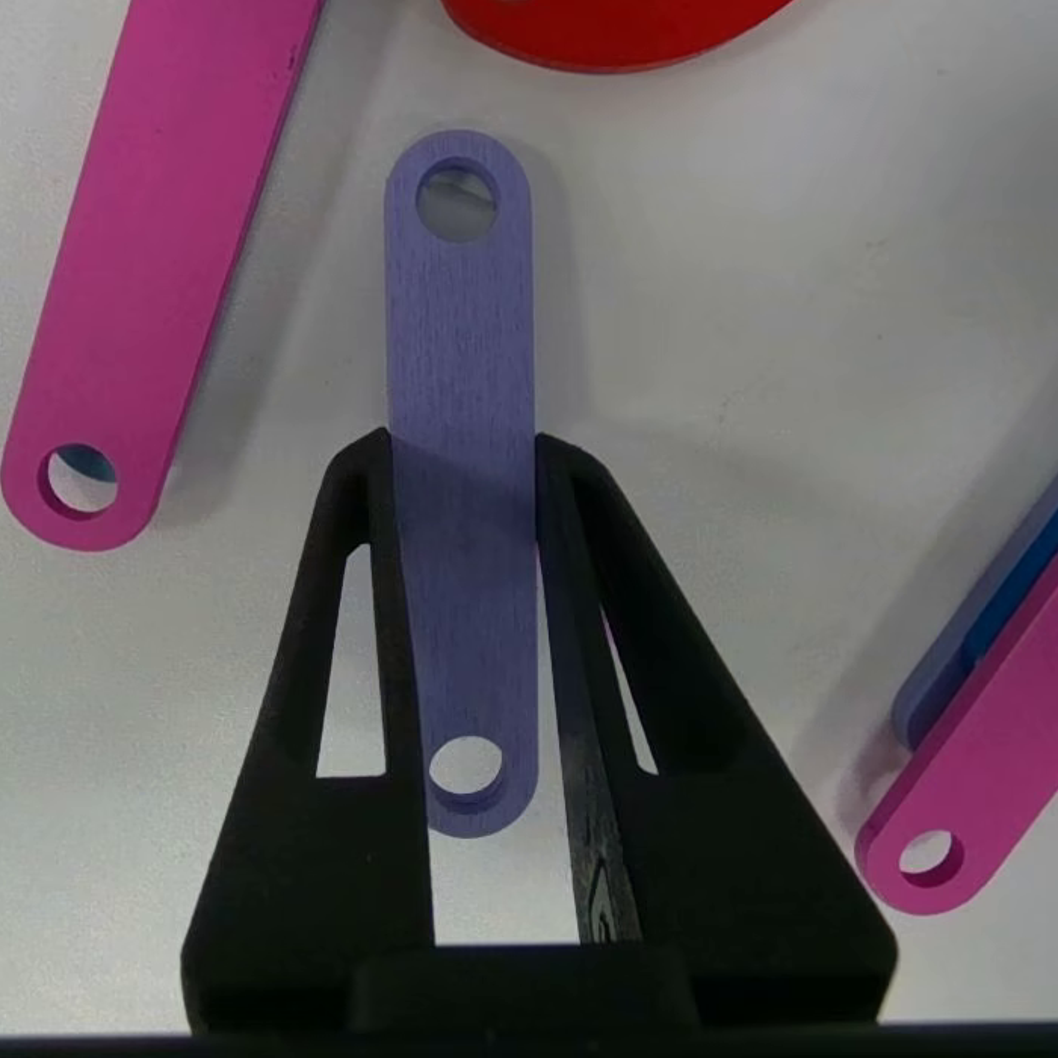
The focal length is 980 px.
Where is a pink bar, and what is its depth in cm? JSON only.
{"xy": [206, 65], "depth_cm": 11.2}
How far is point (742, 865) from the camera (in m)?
0.072
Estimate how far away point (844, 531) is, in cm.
13.9
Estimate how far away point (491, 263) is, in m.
0.117
